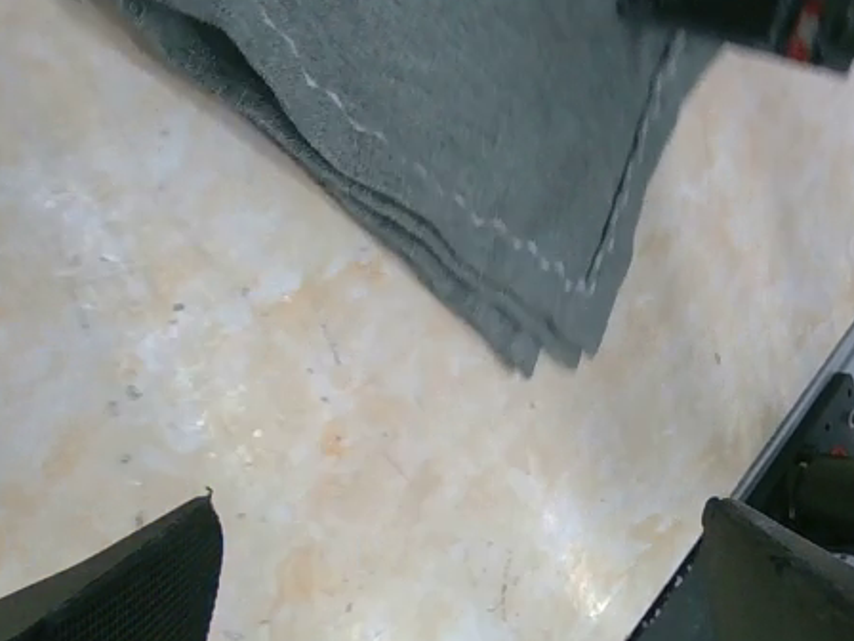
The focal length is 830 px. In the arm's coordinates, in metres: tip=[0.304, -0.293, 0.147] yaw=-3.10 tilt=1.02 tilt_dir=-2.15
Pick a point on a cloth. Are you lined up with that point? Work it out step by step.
Cloth: at (450, 81)
Where the gripper would land if it went straight down: (158, 447)
Offset right in the image ≈ 0.112 m
Offset up in the image ≈ 0.126 m
Image right, in the arm's axes = (cos(yaw), sin(yaw)) = (cos(-3.10), sin(-3.10)) = (-0.999, -0.042)
Image up, in the arm's axes = (-sin(yaw), cos(yaw)) = (0.042, -0.999)
Move = offset right × image right + offset up × image up = 0.112 × (-0.999, -0.042) + 0.126 × (0.042, -0.999) = (-0.107, -0.131) m
Goal = tip + move = (0.304, -0.293) + (-0.107, -0.131) = (0.197, -0.424) m
Distance to move = √((-0.107)² + (-0.131)²) = 0.169 m
Lined up (within 0.02 m)? 0.169 ≥ 0.02, so no
